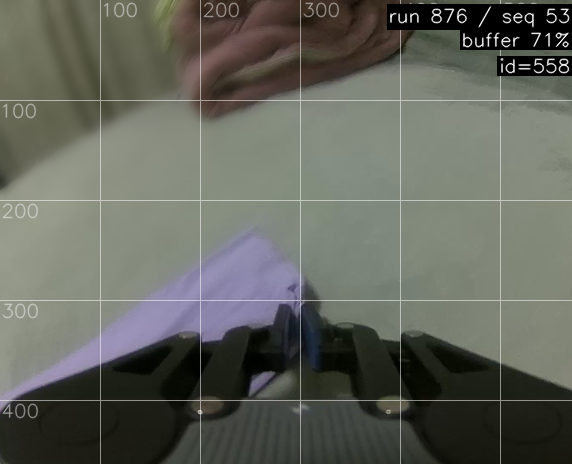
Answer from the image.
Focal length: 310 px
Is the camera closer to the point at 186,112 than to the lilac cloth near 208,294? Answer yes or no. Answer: no
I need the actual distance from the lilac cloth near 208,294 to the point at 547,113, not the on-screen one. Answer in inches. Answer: 16.0 inches
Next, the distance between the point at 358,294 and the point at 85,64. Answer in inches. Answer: 87.9 inches
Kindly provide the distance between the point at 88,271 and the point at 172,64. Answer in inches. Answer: 79.8 inches
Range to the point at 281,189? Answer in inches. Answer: 10.9 inches
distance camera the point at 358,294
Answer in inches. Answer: 6.7 inches
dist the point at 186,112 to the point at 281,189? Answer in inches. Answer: 20.3 inches
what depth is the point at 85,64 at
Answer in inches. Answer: 60.0 inches
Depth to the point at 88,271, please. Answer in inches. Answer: 10.2 inches
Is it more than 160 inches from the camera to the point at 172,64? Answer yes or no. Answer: no
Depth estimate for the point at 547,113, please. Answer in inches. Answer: 10.1 inches
